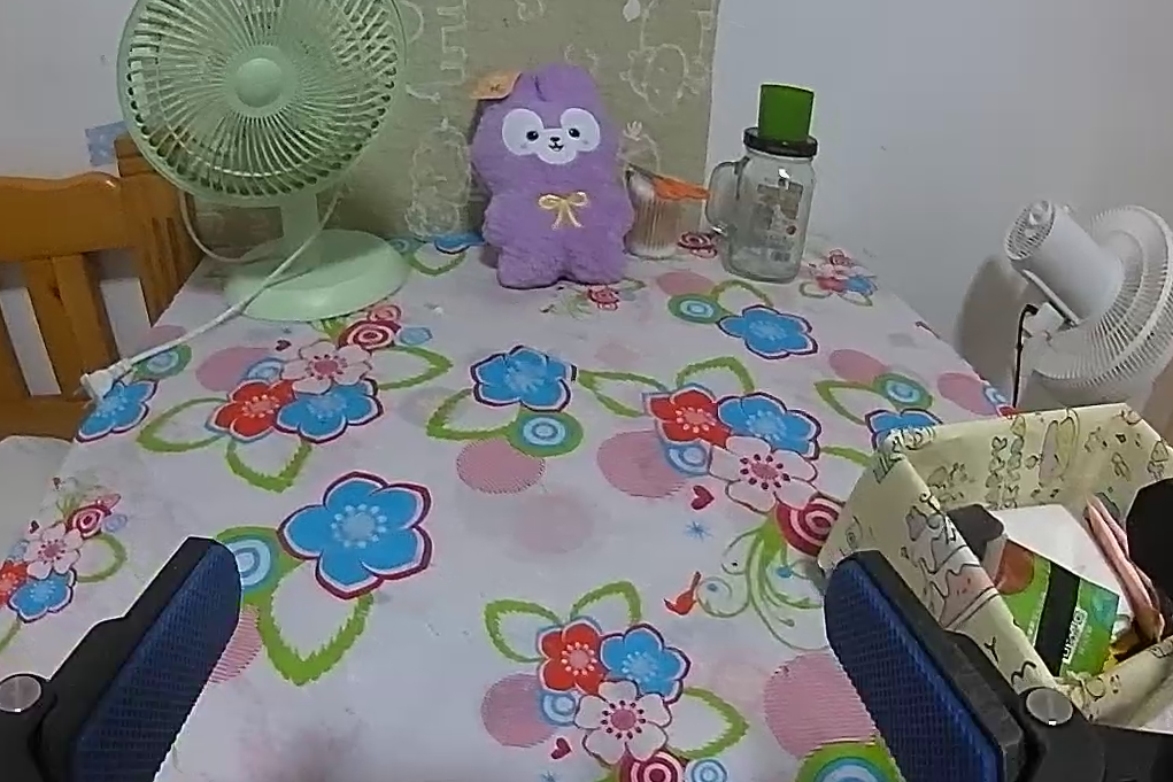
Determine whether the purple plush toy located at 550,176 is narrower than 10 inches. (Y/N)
Y
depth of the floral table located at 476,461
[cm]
42.4 centimeters
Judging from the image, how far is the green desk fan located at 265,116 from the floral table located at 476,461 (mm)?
276 millimeters
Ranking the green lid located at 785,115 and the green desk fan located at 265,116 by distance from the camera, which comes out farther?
The green lid
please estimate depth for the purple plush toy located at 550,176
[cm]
61.7 centimeters
